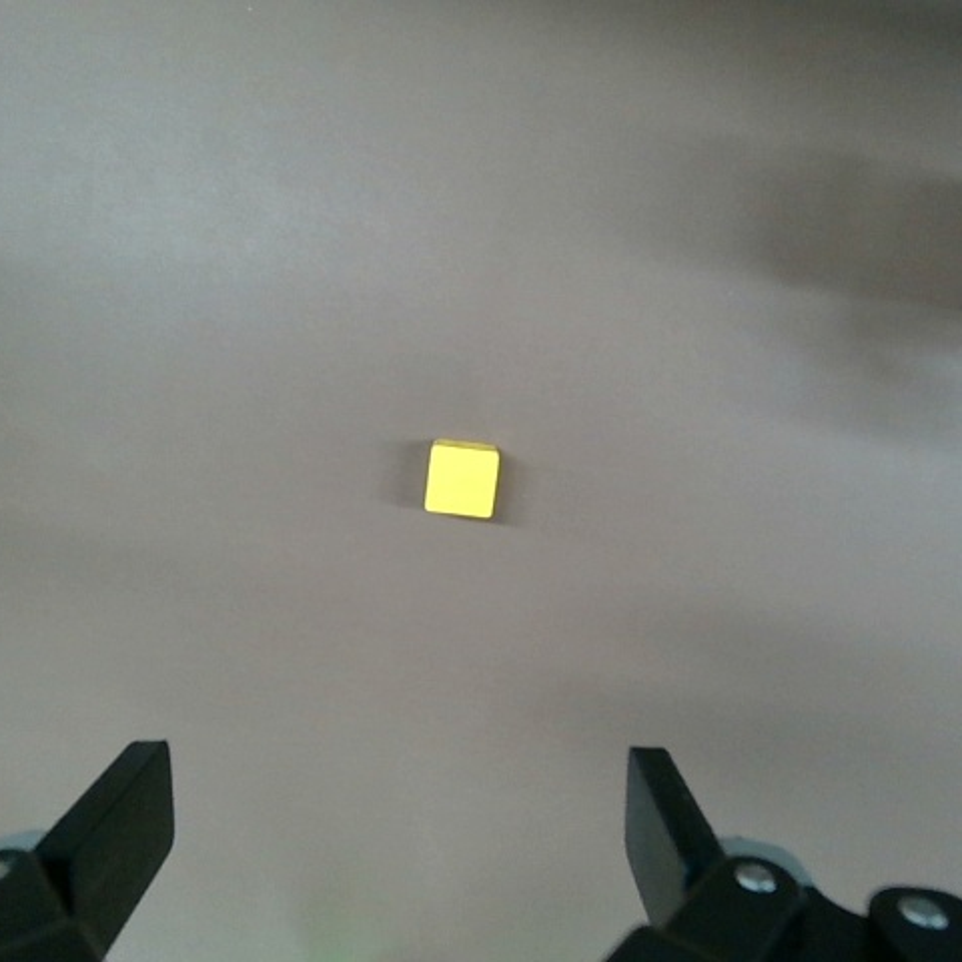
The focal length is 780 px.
Prompt: Need to know: does aligning with the yellow block at (x=459, y=482) require a leftward move of the jaws? Answer yes or no.
Response: No

Prompt: By how much should the gripper move forward to bring its tips level with the yellow block at (x=459, y=482) in millimetres? Number only.
Response: 418

